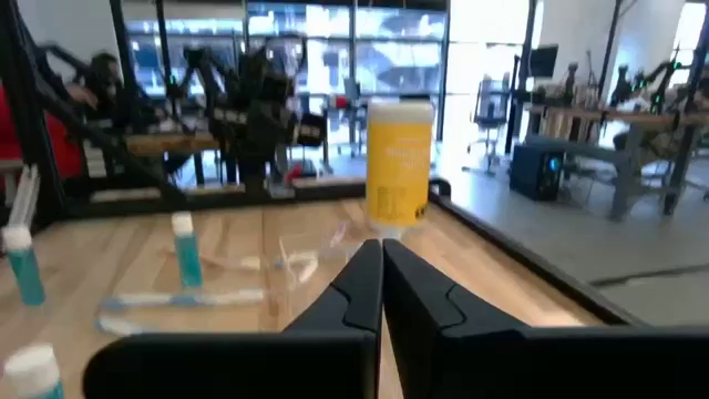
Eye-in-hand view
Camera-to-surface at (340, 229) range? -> around 62.9 cm
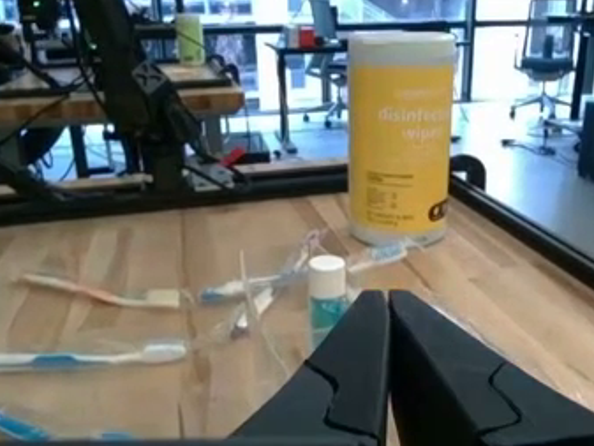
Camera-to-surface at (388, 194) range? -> around 58.3 cm
